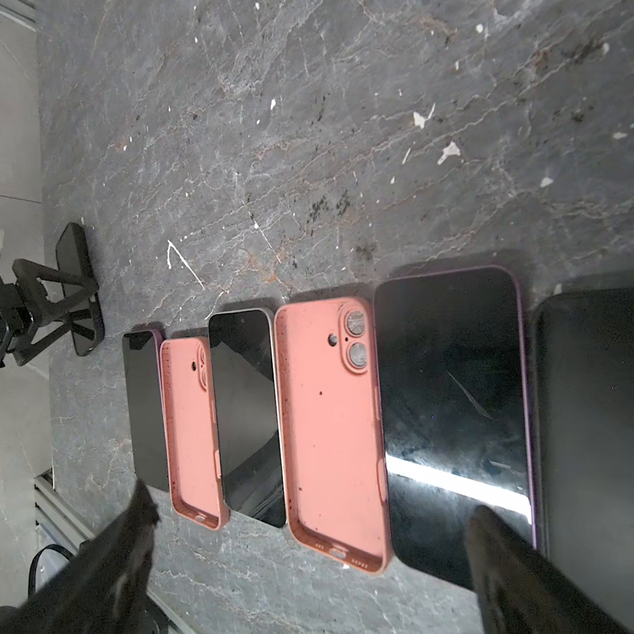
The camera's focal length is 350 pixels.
### longest dimension the purple-edged phone at (447, 318)
A) 0.039 m
B) 0.076 m
C) 0.146 m
C) 0.146 m

### Any idea how wide the purple-edged phone at (447, 318) is?
A) 0.143 m
B) 0.072 m
B) 0.072 m

### What's the depth of the black phone at (243, 328) in this frame?
A) 0.061 m
B) 0.126 m
C) 0.260 m
C) 0.260 m

### I want to know how far the purple-edged phone at (447, 318) is from the camera.
A) 0.176 m
B) 0.084 m
A) 0.176 m

### For the log: distance between the purple-edged phone at (447, 318) and the black phone at (243, 328)?
A) 0.204 m
B) 0.102 m
C) 0.144 m
C) 0.144 m

